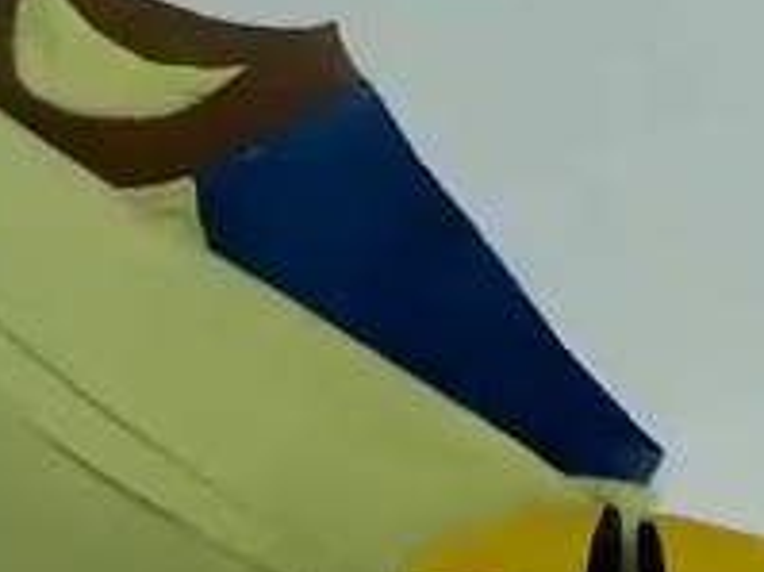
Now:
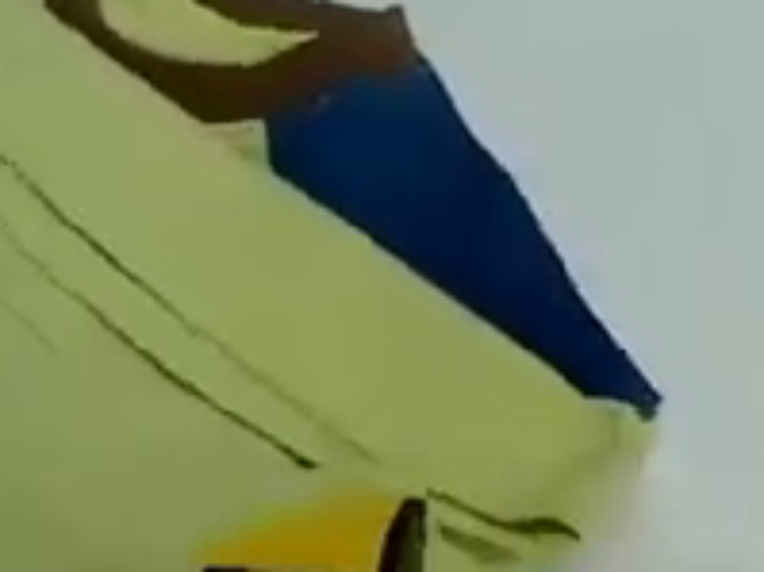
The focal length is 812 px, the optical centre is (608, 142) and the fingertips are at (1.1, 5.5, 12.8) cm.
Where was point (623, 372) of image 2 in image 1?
[613, 430]
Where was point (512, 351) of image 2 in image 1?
[476, 427]
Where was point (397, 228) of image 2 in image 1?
[338, 288]
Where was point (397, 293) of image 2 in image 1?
[341, 370]
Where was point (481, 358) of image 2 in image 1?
[443, 439]
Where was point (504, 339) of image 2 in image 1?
[466, 414]
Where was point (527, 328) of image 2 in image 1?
[492, 397]
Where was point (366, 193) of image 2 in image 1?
[303, 251]
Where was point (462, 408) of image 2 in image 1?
[427, 499]
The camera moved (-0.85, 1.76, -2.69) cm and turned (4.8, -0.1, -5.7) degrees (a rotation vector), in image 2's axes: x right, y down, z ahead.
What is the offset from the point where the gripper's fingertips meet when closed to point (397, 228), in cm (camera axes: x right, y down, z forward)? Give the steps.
Match in image 1: (338, 288)
Lens distortion: large, but it has little effect on this depth
Corrected for the turn = (338, 288) rotated by (-4.8, 0.1, 5.7) degrees = (318, 331)
Shift in y = 331 - 228 = 103 px
Pixels from centre = 331 - 142 = 189 px
Depth = (focal length × move down - pixels from centre × move ahead) / shift = (812 × 1.76 - 189 × (-2.69)) / 103 = (1429.12 - (-508.41)) / 103 = 1937.53 / 103 = 18.8 cm
Right of the camera = (x - centre x) × depth / focal length = (397 - 608) × 18.8 / 812 = -4.9 cm
Down from the camera = (y - centre y) × depth / focal length = (228 - 142) × 18.8 / 812 = 2.0 cm
Offset = (right, down, depth) - fingertips = (-4.9, 2.0, 18.8) - (1.1, 5.5, 12.8) = (-6.0, -3.5, 6.0) cm
Is that point where the fingertips would close? no
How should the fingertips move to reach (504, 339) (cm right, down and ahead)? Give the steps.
Match in image 1: (466, 414)
Lens distortion: large, but it has little effect on this depth
Corrected for the turn = (466, 414) rotated by (-4.8, 0.1, 5.7) degrees = (432, 476)
Shift in y = 476 - 339 = 137 px
Pixels from centre = 476 - 142 = 334 px
Depth = (focal length × move down - pixels from centre × move ahead) / shift = (812 × 1.76 - 334 × (-2.69)) / 137 = (1429.12 - (-898.46)) / 137 = 2327.58 / 137 = 17.0 cm
Right of the camera = (x - centre x) × depth / focal length = (504 - 608) × 17.0 / 812 = -2.2 cm
Down from the camera = (y - centre y) × depth / focal length = (339 - 142) × 17.0 / 812 = 4.1 cm
Offset = (right, down, depth) - fingertips = (-2.2, 4.1, 17.0) - (1.1, 5.5, 12.8) = (-3.3, -1.4, 4.2) cm
Is that point where the fingertips would close? no
